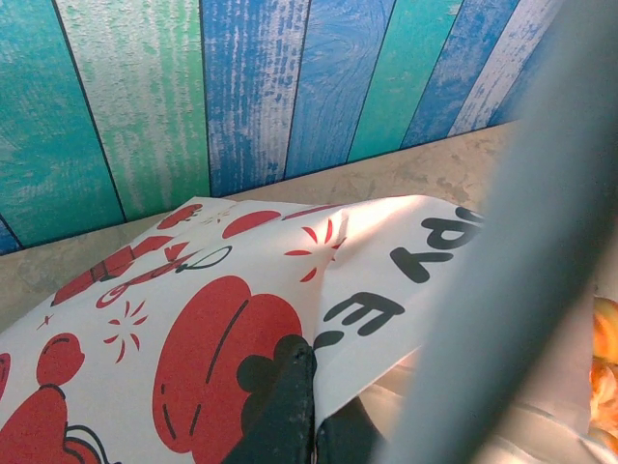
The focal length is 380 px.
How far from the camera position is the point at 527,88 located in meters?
0.602

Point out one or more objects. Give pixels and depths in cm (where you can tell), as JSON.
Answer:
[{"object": "blue plank wall", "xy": [136, 97], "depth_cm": 31.0}, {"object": "paper bag", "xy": [221, 319]}]

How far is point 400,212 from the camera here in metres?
0.119

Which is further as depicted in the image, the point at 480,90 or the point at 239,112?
the point at 480,90

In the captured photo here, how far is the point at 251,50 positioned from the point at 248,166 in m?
0.135

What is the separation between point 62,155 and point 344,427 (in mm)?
348

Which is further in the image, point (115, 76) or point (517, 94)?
point (517, 94)

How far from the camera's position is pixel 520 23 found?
0.473m

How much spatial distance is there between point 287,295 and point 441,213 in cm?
5.4

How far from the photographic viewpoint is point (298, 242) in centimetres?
13.4

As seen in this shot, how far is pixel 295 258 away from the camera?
0.128 metres

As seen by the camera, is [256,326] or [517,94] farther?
[517,94]

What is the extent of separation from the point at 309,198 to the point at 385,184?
106mm

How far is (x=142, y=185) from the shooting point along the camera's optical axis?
0.380 meters

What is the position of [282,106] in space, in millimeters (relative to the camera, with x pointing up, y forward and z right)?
(131, 393, -30)

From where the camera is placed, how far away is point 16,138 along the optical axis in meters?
0.288

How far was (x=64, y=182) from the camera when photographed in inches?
13.17

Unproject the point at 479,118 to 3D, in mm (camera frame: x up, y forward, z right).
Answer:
(182, 599, 270)
